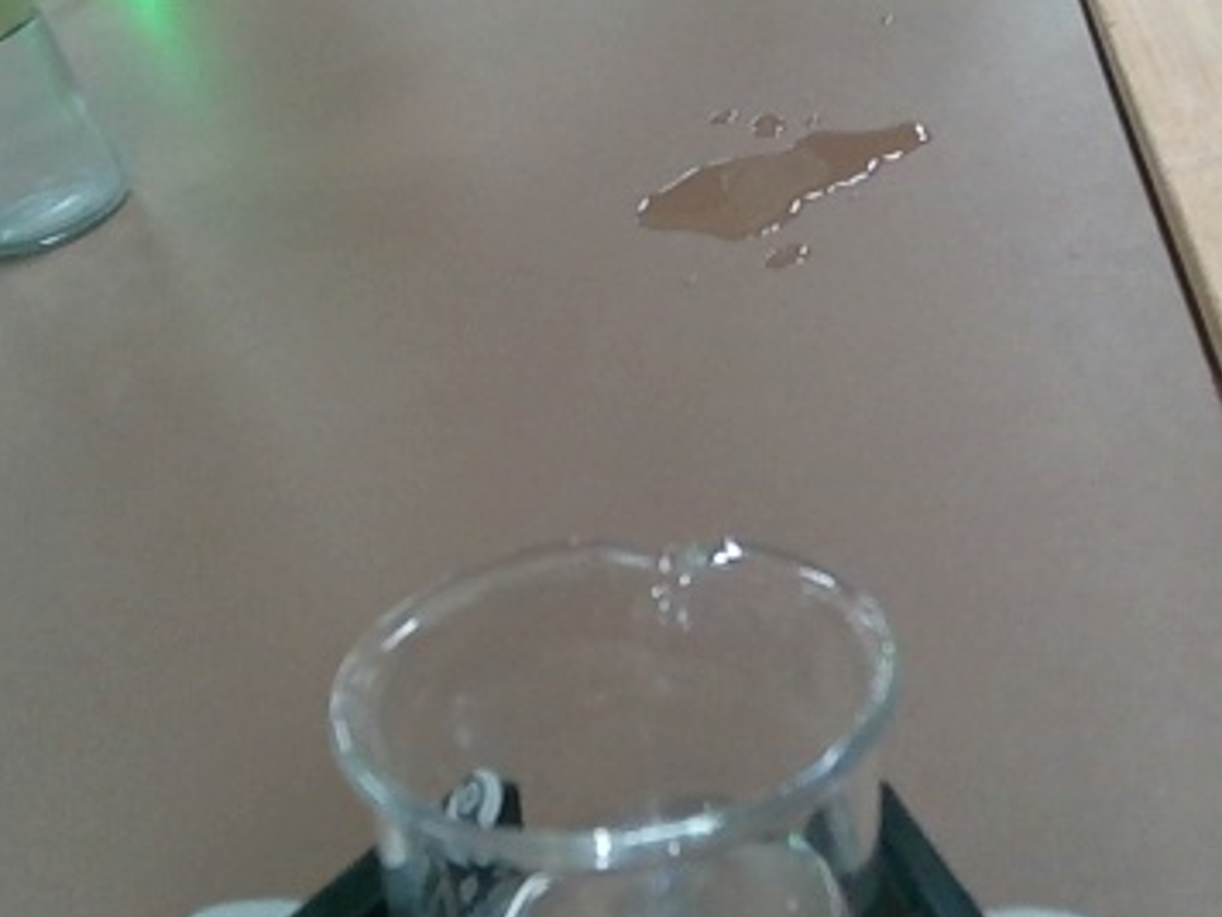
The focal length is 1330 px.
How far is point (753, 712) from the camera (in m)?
0.196
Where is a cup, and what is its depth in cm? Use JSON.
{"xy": [609, 746], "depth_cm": 19.1}
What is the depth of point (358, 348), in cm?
42.7
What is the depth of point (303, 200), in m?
0.531
